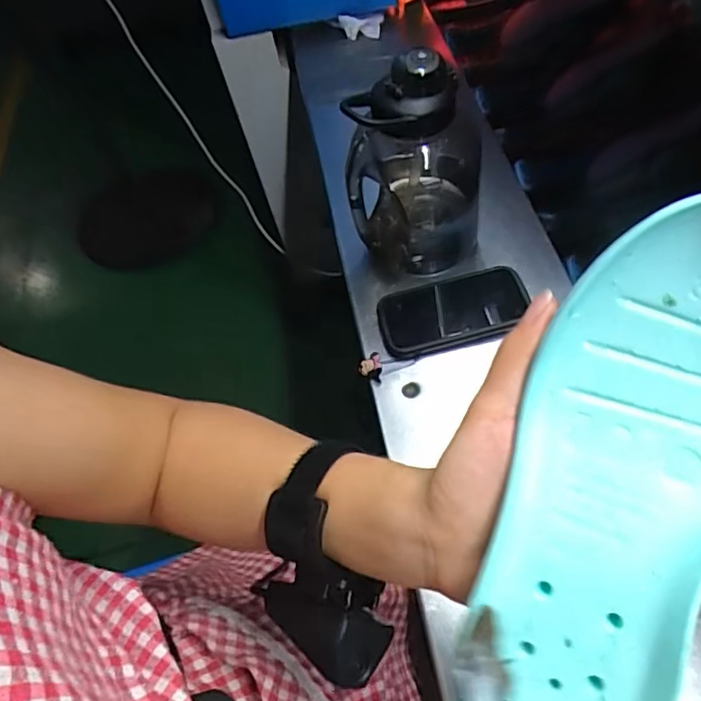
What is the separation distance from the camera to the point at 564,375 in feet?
0.707

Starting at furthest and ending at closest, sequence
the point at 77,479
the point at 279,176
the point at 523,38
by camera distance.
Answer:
1. the point at 279,176
2. the point at 523,38
3. the point at 77,479

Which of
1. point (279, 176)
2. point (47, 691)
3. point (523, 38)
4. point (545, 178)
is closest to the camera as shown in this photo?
point (47, 691)

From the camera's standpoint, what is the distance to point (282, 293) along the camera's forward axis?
1.757m

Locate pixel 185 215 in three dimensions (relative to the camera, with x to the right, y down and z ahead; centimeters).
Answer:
(-47.1, -39.3, 176.3)

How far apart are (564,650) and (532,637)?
0.038 ft

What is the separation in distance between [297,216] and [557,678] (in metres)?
1.316

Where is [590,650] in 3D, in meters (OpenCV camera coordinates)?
(0.086, 0.107, 0.207)

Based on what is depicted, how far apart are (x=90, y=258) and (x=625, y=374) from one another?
1.972m

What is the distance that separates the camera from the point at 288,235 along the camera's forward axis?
1.505 meters

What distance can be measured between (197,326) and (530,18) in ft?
4.511

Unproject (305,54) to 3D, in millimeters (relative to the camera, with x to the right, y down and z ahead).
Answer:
(-76, -515, 1028)

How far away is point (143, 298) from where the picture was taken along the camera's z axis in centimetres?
196.3

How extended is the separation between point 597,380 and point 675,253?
5.3cm

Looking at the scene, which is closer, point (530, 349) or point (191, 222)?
point (530, 349)

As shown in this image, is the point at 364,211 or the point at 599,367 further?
the point at 364,211

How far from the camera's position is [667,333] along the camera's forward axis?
201 millimetres

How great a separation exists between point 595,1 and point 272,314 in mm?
1213

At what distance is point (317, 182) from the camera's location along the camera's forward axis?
1.302 meters

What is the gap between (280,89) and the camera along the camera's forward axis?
1.126m

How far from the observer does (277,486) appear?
0.946 ft

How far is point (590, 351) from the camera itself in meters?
0.212
